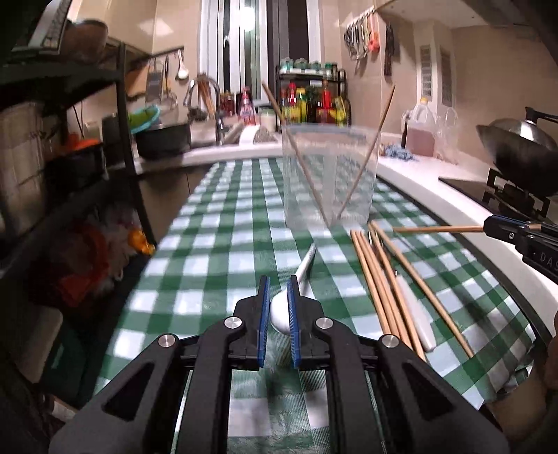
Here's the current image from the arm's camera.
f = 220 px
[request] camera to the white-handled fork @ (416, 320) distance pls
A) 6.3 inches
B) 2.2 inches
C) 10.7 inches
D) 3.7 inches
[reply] A)
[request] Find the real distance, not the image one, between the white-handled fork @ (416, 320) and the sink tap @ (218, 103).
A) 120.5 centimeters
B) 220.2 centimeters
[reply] A)
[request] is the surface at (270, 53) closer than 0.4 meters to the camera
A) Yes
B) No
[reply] B)
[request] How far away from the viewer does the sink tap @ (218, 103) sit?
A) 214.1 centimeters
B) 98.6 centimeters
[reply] B)
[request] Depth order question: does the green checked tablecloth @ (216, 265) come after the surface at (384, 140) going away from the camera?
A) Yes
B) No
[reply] B)
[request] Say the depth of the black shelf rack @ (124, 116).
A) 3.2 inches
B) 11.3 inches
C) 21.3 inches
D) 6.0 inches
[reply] C)
